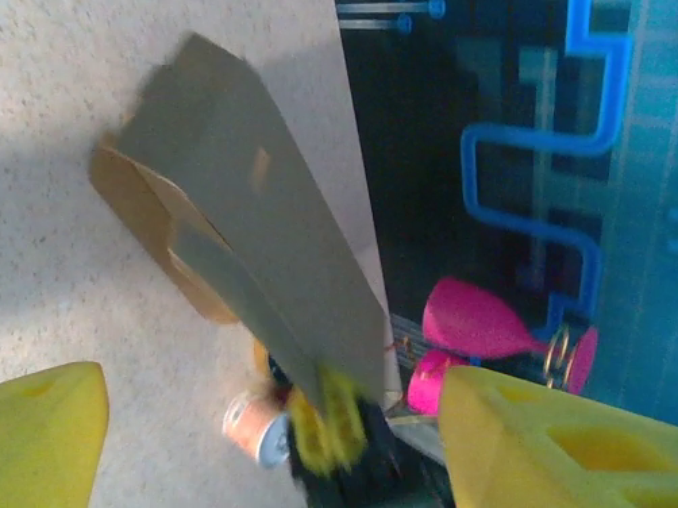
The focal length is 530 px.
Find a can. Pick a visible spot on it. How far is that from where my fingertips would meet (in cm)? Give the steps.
Where the fingertips would meet: at (271, 392), depth ≈ 9.3 cm
Can: at (254, 422), depth ≈ 61.5 cm
Forward = object depth - fingertip depth = 61.5 - 9.3 = 52.2 cm
Right of the fingertips ≈ -1.3 cm
Down from the fingertips ≈ 22.7 cm
Distance = √(forward² + right² + down²) = √(52.2² + (-1.3)² + 22.7²) = 56.9 cm
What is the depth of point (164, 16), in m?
0.451
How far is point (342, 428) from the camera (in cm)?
29.3
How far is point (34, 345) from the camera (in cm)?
43.9
